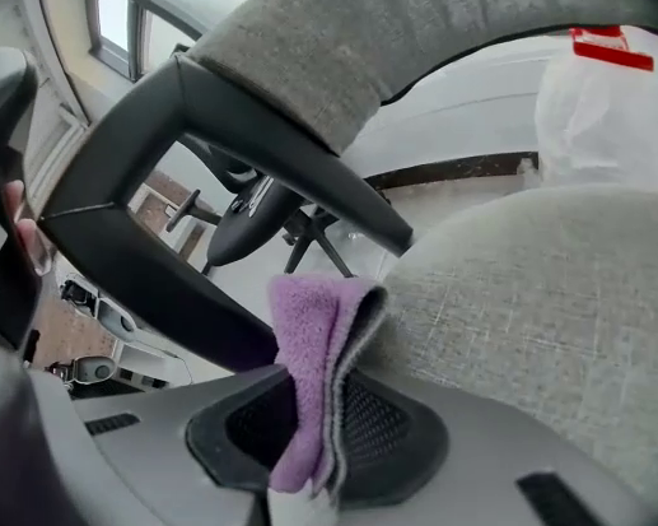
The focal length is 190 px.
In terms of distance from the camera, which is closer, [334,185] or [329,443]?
[329,443]

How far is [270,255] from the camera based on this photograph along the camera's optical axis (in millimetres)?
1358

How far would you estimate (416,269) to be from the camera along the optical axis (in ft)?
0.44

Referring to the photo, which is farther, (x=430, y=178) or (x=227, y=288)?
(x=227, y=288)

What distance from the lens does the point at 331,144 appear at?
0.379 feet

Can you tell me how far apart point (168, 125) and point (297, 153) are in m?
0.07

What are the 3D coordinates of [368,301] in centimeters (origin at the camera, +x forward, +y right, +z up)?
(9.9, 2.1, -2.0)

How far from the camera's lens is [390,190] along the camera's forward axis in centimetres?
89.5

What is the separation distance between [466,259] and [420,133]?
2.317 feet

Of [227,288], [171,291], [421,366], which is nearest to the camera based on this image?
[171,291]

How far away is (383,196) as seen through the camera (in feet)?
2.67

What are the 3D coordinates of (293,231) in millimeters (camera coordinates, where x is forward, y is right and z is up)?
(811, -152, 138)

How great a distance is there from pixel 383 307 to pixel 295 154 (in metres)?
0.10

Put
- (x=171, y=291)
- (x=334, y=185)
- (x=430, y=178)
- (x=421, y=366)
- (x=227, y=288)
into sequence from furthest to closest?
(x=227, y=288) → (x=430, y=178) → (x=334, y=185) → (x=421, y=366) → (x=171, y=291)

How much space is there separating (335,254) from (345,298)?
0.66 meters

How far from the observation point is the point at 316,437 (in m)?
0.08

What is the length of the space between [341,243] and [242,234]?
20.36 inches

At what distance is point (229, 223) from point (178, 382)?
190.0 centimetres

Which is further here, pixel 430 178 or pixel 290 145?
pixel 430 178

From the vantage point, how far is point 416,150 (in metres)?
0.66

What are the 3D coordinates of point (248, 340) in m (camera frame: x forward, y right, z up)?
(0.102, -0.047, -0.046)

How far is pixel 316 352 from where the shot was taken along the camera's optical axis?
0.09 metres

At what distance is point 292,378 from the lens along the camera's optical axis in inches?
3.34
